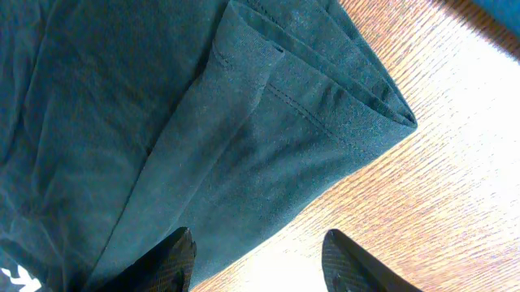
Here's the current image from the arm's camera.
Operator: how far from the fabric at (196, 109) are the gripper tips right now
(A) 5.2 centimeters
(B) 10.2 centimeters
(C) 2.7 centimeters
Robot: B
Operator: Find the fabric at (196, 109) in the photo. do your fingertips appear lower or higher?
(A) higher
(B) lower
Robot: B
